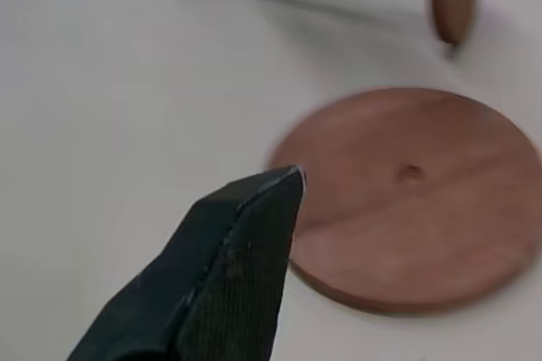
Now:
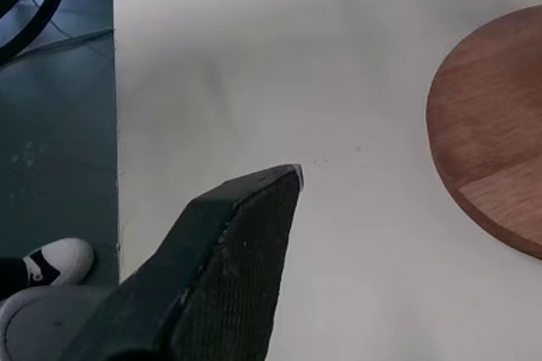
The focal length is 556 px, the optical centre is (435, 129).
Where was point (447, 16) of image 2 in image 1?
[300, 93]
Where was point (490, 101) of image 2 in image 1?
[321, 169]
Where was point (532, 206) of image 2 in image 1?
[343, 259]
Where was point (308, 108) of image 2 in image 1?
[158, 171]
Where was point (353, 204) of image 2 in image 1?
hidden
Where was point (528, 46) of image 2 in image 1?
[362, 123]
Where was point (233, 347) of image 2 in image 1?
on the gripper
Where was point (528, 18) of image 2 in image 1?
[366, 99]
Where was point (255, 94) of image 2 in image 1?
[109, 156]
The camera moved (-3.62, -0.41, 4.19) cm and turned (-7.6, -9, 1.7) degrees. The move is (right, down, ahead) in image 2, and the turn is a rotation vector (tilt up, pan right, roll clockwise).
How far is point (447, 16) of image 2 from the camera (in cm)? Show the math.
Match in image 1: (300, 93)
Lens distortion: small
Without the rotation = (300, 93) rotated by (7.6, 9, -1.7) degrees = (386, 22)
Shift in x = 386 - 447 = -61 px
Pixels from centre = 386 - 435 = -49 px
Depth = (focal length * move right - pixels from centre * move ahead) / shift = (556 * (-3.62) - (-49) * 4.19) / (-61) = (-2012.72 - (-205.31)) / (-61) = -1807.41 / (-61) = 29.6 cm
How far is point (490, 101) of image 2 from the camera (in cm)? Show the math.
Match in image 1: (321, 169)
Lens distortion: small
Without the rotation = (321, 169) rotated by (7.6, 9, -1.7) degrees = (410, 97)
Shift in x = 410 - 490 = -80 px
Pixels from centre = 410 - 435 = -25 px
Depth = (focal length * move right - pixels from centre * move ahead) / shift = (556 * (-3.62) - (-25) * 4.19) / (-80) = (-2012.72 - (-104.75)) / (-80) = -1907.97 / (-80) = 23.8 cm
